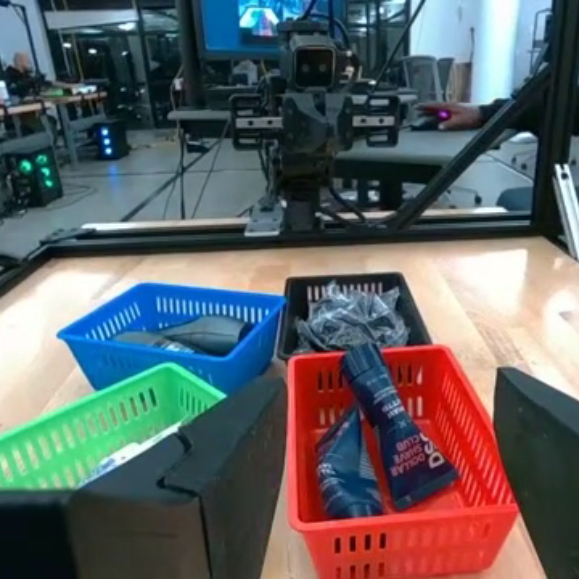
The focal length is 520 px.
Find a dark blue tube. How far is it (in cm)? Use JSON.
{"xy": [420, 472], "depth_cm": 31.0}
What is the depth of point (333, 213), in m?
0.82
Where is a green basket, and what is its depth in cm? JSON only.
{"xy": [44, 455], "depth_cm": 30.4}
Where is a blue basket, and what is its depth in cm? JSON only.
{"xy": [155, 306], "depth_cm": 49.8}
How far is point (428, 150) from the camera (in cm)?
119.6
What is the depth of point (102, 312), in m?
0.45
